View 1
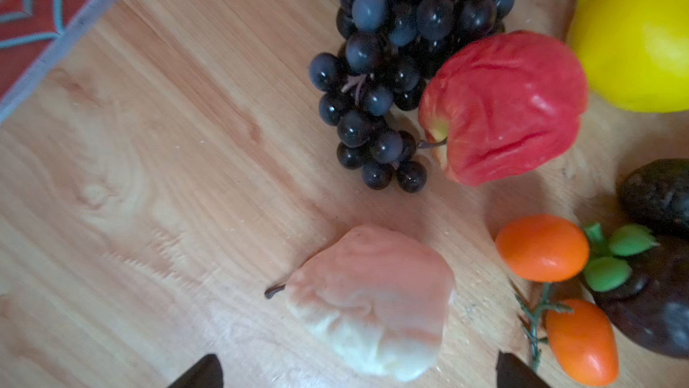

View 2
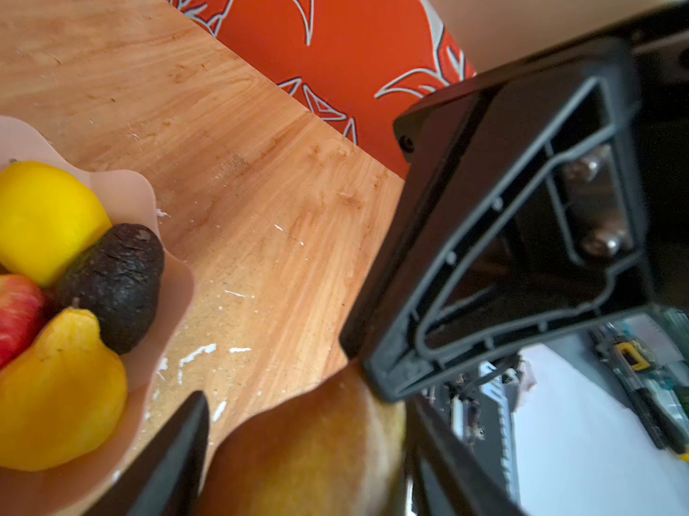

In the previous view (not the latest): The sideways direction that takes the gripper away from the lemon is left.
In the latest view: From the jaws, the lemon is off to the left as seen in the photo.
